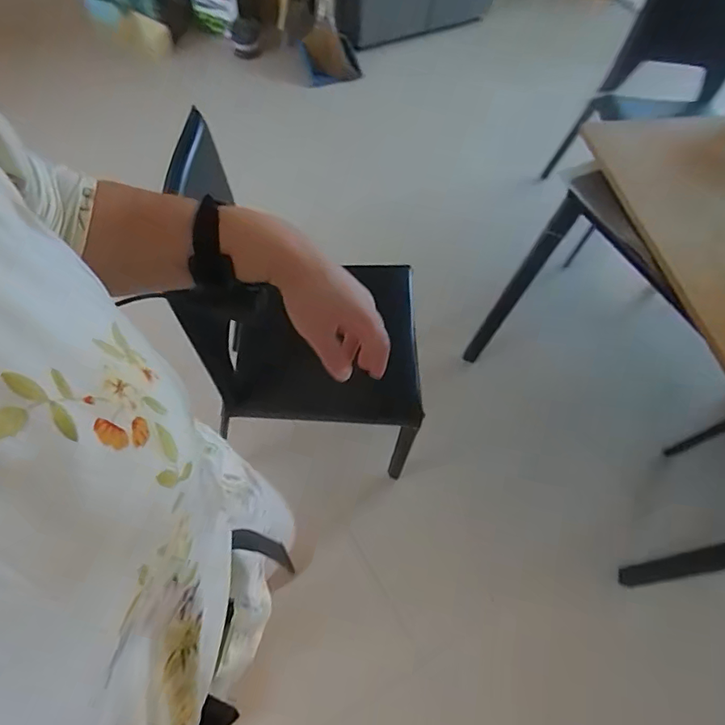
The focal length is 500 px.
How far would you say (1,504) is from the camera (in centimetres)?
16.0

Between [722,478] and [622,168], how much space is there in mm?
896

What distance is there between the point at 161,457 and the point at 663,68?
7.318 feet

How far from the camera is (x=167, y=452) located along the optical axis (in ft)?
0.701

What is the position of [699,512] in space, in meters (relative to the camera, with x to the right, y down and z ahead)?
(0.949, 0.425, 1.484)

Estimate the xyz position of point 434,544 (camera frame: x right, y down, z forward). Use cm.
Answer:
(15.9, 41.5, 116.4)

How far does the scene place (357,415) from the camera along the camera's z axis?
1.032 meters

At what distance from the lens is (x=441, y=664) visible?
1.035 m

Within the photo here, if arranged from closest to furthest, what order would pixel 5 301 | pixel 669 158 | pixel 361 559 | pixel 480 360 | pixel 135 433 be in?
1. pixel 5 301
2. pixel 135 433
3. pixel 361 559
4. pixel 669 158
5. pixel 480 360

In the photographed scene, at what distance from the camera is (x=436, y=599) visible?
1105 mm

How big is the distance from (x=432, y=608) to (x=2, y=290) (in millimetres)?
1109

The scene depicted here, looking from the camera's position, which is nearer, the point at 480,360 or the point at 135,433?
the point at 135,433

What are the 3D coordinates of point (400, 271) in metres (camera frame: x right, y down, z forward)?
(0.086, -0.220, 1.196)

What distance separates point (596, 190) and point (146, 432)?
1.106 m

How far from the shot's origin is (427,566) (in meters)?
1.141

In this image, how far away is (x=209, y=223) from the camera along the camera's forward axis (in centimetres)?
38.1

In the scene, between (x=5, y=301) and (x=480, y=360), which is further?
(x=480, y=360)

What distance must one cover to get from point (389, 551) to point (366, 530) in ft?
0.222

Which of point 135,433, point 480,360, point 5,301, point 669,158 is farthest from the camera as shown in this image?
point 480,360

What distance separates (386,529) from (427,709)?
343 mm

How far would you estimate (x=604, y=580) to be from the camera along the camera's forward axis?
135.0 centimetres

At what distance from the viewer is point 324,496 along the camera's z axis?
1106 millimetres

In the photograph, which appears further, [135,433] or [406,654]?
[406,654]
